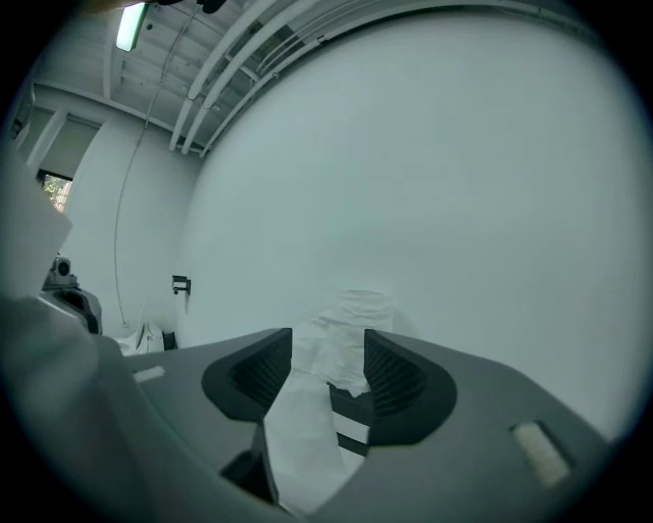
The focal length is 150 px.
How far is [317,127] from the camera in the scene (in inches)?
13.30

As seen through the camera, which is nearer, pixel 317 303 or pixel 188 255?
pixel 317 303

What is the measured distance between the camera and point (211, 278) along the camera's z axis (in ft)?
1.80

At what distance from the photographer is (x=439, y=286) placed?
162 mm

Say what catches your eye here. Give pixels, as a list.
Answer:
- roll [353,311]

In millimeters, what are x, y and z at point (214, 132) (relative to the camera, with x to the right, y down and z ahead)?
(-1461, -1640, 1401)

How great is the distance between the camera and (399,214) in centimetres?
20.3

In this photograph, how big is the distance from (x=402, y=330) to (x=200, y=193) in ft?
5.58

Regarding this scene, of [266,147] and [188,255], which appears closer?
[266,147]

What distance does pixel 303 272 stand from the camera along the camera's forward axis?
0.28 m

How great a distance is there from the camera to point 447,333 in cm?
14.6

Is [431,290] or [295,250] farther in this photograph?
[295,250]

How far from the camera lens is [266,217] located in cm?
37.7

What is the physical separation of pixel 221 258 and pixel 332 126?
0.55m

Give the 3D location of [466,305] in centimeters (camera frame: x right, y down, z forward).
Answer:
(16.5, 5.6, 14.0)

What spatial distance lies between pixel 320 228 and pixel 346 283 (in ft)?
0.36

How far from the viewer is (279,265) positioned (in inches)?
12.61

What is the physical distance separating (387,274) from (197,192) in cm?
191.3
